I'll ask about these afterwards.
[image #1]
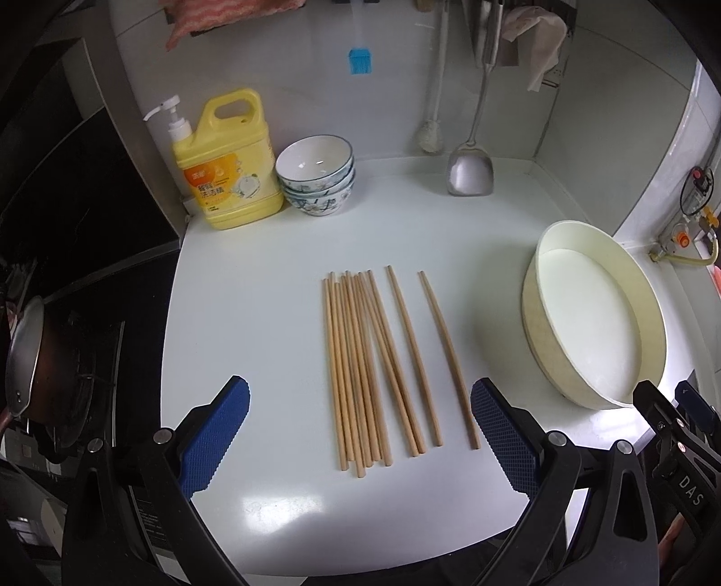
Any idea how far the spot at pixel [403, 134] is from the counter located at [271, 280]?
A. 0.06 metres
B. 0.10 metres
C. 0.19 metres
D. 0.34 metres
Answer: D
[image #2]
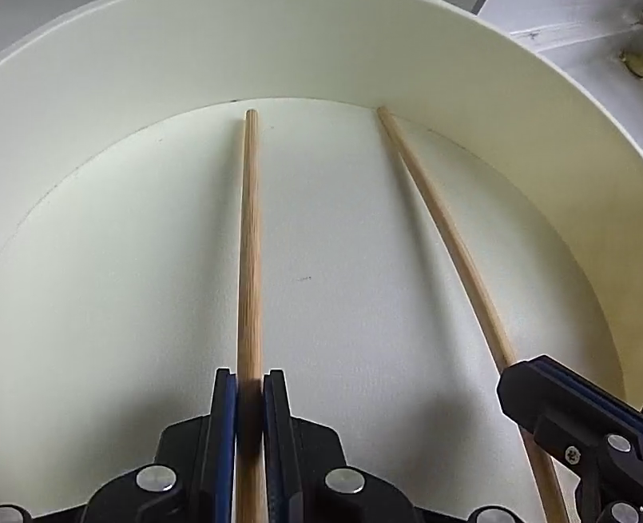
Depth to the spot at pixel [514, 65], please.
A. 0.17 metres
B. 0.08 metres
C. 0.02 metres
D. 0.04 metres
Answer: A
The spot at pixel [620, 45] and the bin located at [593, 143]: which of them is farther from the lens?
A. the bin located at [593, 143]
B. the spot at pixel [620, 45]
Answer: B
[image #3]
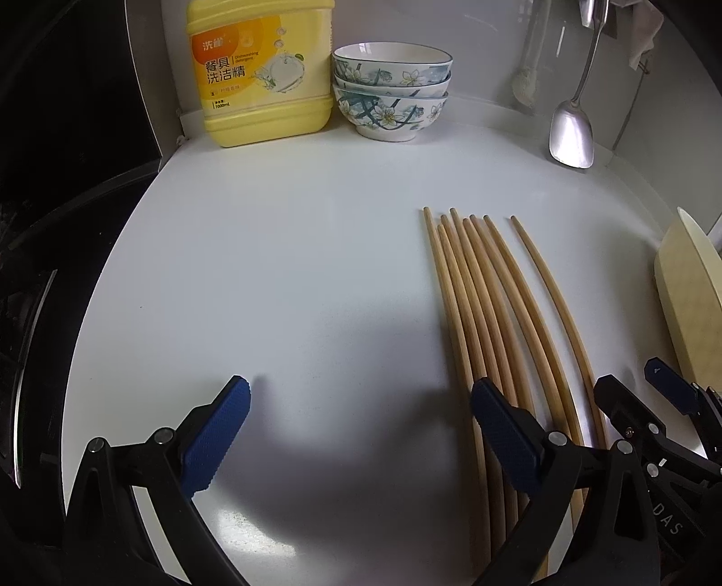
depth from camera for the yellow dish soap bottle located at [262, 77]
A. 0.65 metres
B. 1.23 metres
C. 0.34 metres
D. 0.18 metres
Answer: D
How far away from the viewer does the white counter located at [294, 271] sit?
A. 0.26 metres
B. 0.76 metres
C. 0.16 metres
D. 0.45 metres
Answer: C
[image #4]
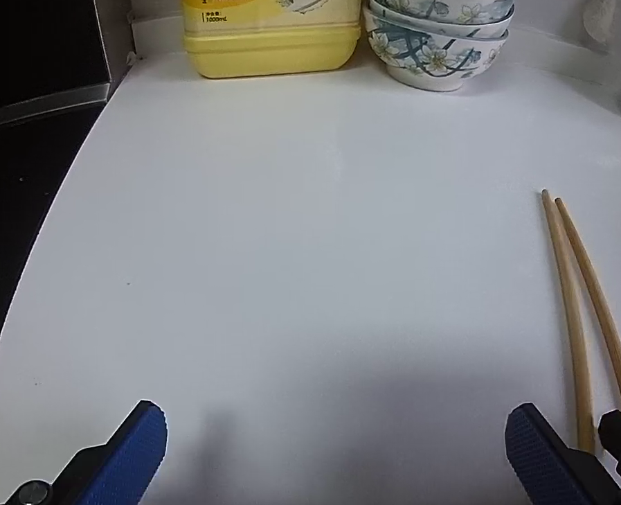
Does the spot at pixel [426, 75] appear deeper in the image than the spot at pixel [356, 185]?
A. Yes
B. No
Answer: A
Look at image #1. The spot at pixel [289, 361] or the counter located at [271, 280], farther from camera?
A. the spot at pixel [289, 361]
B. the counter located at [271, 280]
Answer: B
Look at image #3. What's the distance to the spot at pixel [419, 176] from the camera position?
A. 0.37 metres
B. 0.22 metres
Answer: B
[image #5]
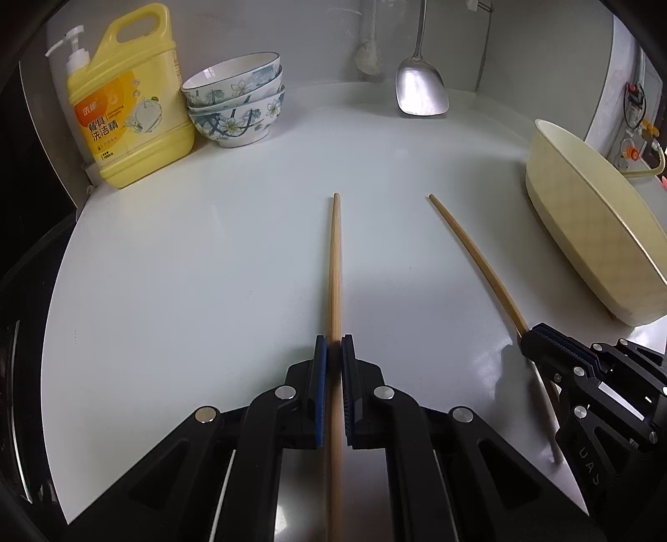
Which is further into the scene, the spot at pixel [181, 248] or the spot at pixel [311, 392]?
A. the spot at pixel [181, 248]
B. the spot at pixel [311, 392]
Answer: A
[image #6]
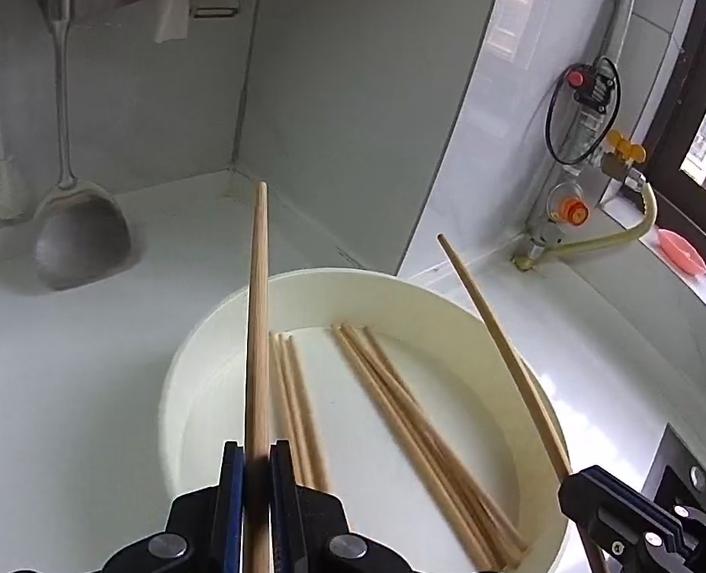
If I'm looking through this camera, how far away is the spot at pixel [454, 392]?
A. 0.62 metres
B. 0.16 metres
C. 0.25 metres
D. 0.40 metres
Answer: D
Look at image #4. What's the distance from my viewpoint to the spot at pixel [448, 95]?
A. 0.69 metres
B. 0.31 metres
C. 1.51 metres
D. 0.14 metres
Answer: B
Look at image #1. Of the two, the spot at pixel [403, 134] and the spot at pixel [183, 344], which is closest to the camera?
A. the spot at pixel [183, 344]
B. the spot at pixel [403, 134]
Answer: A
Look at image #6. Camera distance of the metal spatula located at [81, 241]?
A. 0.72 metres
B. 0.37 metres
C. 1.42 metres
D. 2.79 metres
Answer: B
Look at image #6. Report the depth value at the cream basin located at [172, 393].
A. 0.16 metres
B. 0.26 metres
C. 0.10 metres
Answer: B
